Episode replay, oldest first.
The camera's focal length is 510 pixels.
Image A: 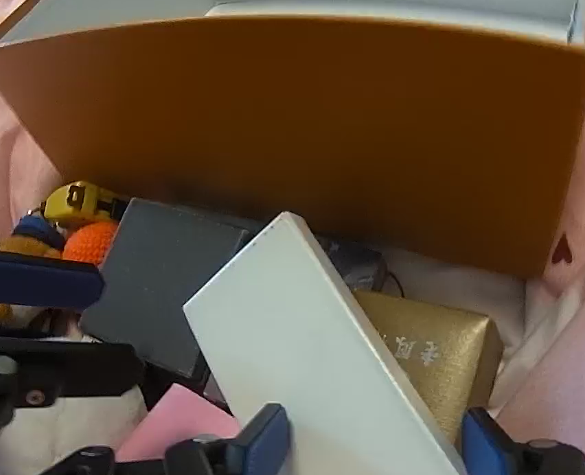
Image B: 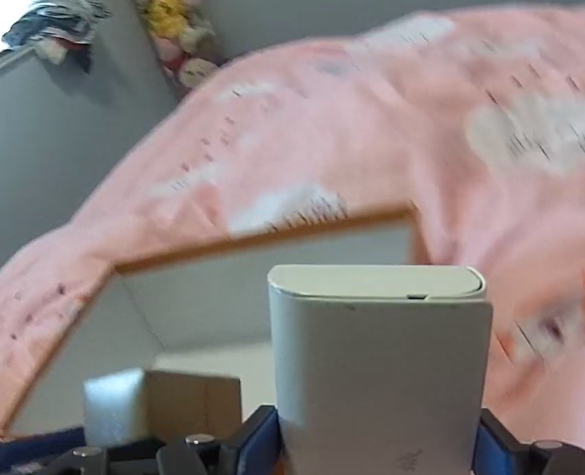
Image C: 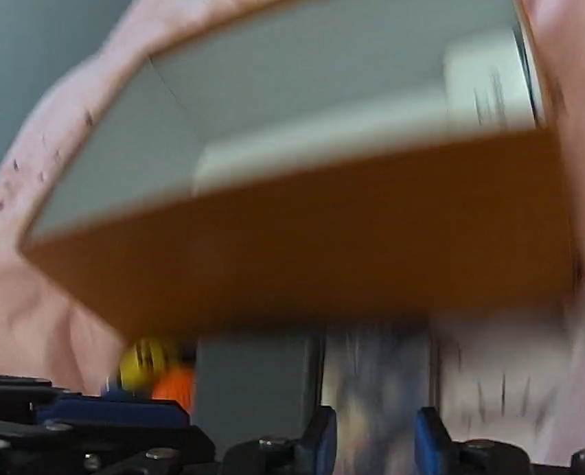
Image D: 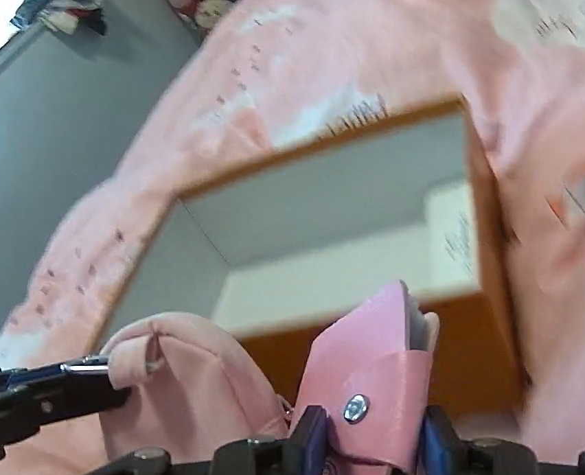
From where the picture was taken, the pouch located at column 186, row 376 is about 218mm away.
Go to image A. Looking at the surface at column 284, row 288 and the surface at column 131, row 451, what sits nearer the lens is the surface at column 284, row 288.
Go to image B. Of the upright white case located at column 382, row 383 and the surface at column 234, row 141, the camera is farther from the surface at column 234, row 141.
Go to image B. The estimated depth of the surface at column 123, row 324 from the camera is 473mm.
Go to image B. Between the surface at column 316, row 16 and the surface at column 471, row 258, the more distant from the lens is the surface at column 316, row 16.
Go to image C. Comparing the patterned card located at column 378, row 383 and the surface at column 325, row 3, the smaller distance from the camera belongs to the patterned card located at column 378, row 383.
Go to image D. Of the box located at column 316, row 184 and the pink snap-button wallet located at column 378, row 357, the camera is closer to the pink snap-button wallet.
